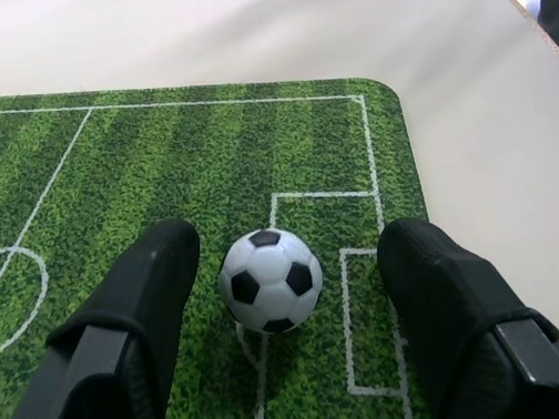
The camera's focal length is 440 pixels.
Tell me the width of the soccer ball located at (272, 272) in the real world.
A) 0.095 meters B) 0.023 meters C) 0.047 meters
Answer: B
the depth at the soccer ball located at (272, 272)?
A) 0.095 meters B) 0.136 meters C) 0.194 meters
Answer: A
